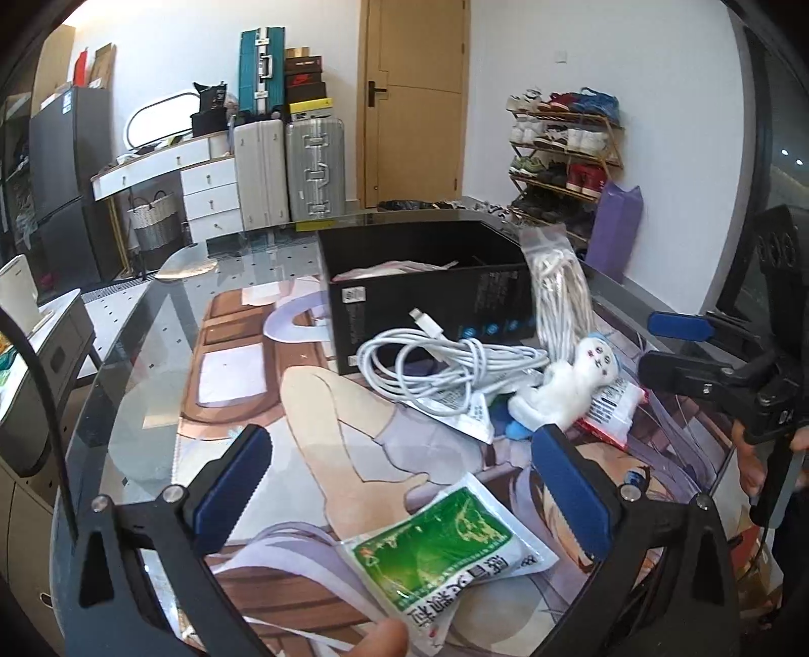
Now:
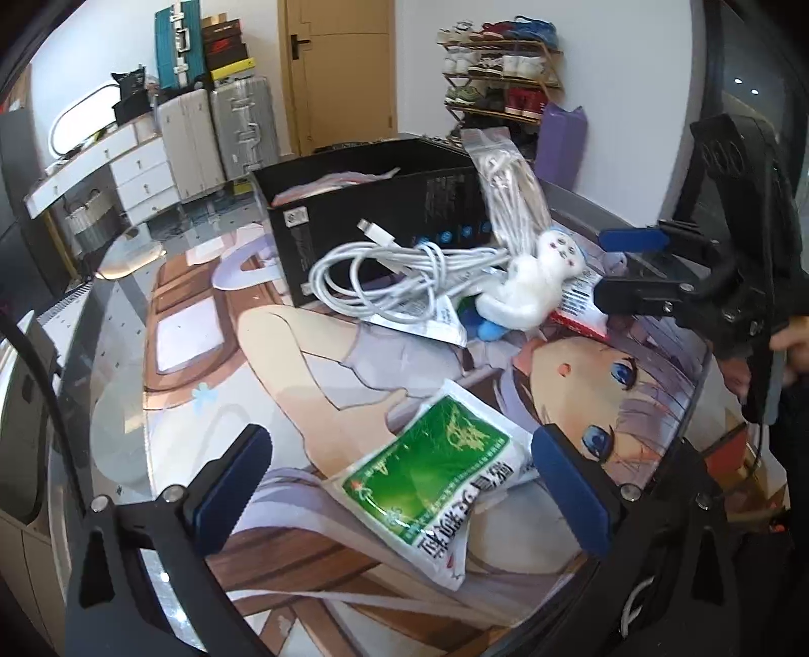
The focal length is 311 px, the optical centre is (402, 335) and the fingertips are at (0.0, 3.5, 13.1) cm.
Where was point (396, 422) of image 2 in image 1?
[413, 503]
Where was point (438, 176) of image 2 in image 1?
[492, 271]
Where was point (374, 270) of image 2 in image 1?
[419, 355]
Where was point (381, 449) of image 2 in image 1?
[395, 525]
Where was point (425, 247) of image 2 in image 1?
[470, 343]
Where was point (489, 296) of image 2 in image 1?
[521, 399]
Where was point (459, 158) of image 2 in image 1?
[515, 252]
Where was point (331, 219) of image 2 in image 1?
[386, 301]
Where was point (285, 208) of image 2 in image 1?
[345, 285]
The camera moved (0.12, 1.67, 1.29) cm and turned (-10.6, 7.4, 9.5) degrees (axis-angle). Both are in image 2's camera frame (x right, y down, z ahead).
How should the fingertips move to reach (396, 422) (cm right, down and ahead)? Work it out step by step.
Same point in image 1: (413, 503)
Lens distortion: too large to triangulate
Depth ≈ 14.7 cm
Right of the camera = (x − centre x) × depth ÷ focal length = (396 − 402) × 14.7 ÷ 311 = -0.3 cm
Down from the camera = (y − centre y) × depth ÷ focal length = (422 − 335) × 14.7 ÷ 311 = 4.1 cm
Offset = (right, down, depth) − fingertips = (-0.3, 4.1, 14.7) − (0.0, 3.5, 13.1) = (-0.3, 0.6, 1.6) cm
Between the fingers? maybe
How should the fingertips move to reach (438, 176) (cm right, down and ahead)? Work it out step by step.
Same point in image 1: (492, 271)
Lens distortion: too large to triangulate
Depth ≈ 18.9 cm
Right of the camera ≈ 2.4 cm
Down from the camera ≈ -10.7 cm
Offset = (right, down, depth) − fingertips = (2.4, -10.7, 18.9) − (0.0, 3.5, 13.1) = (2.4, -14.2, 5.8) cm
Between the fingers? no
